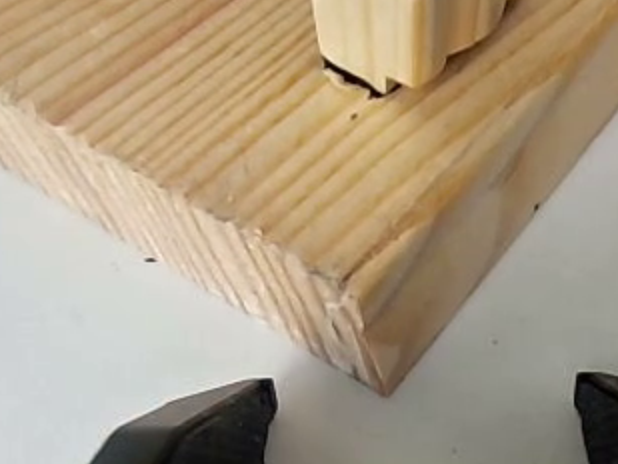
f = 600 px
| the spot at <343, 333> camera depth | 9.3 centimeters |
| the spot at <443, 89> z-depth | 11.1 centimeters |
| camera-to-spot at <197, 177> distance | 10.6 centimeters |
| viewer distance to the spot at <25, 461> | 10.2 centimeters |
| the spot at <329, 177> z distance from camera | 10.1 centimeters |
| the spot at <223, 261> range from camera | 10.7 centimeters |
